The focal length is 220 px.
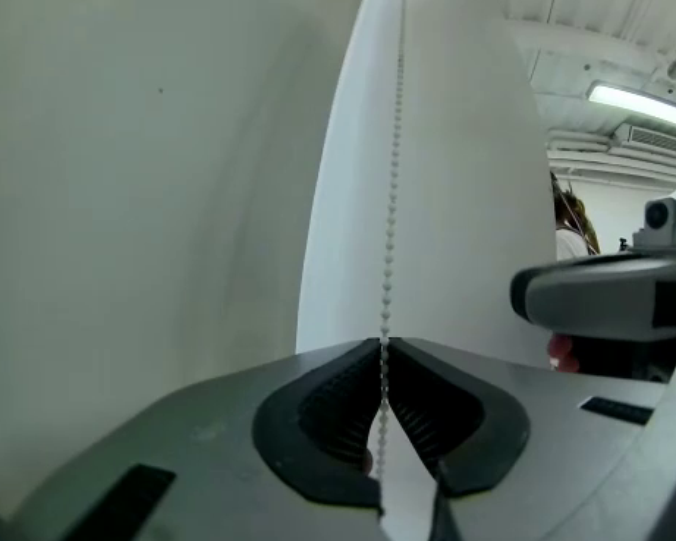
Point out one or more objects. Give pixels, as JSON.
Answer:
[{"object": "bead chain", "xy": [393, 151]}]

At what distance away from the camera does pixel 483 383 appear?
0.063 meters

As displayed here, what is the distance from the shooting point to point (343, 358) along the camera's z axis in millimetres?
92

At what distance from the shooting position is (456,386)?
6.6cm

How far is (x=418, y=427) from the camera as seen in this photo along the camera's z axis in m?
0.087

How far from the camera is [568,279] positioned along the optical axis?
0.060 m
